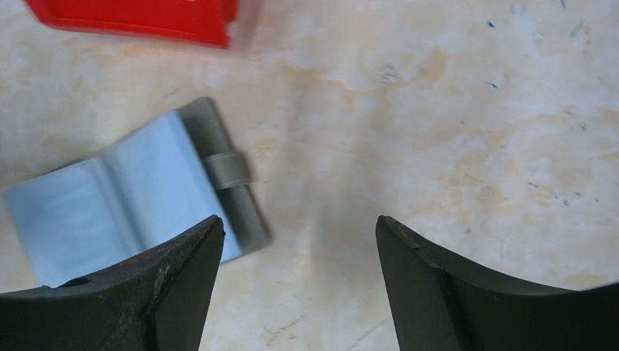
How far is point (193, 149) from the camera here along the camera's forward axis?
18.9 cm

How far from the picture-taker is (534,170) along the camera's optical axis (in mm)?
177

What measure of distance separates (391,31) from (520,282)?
0.159 m

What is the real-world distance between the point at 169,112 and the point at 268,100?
60 millimetres

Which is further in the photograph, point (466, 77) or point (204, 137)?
point (204, 137)

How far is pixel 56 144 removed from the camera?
0.223 m

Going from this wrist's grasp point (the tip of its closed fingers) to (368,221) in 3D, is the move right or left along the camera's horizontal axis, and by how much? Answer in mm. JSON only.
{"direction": "right", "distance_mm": 40}

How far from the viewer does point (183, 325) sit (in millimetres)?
100

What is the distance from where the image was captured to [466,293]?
6.8cm

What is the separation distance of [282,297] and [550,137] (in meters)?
0.183

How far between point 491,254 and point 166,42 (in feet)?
0.794

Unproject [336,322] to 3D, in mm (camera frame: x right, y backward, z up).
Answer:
(17, -197, -91)

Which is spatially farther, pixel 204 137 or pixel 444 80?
pixel 204 137

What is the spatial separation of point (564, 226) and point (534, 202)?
0.067 feet

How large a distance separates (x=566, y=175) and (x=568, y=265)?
51 mm

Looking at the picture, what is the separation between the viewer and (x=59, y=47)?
22.0 cm

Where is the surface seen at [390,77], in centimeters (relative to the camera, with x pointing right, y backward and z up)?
(4.8, -18.7, 6.0)

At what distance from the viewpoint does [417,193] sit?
18.7 centimetres

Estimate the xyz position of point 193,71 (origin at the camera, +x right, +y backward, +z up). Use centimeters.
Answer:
(-7.6, -20.5, 6.9)

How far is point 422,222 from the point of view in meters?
0.187

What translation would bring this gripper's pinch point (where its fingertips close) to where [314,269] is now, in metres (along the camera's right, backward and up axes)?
(0.007, -0.049, -0.037)

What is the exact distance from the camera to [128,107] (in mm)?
213

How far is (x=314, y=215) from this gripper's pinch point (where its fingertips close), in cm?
4.8

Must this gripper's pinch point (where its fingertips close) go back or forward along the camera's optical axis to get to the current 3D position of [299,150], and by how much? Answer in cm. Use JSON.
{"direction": "forward", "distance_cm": 4.8}
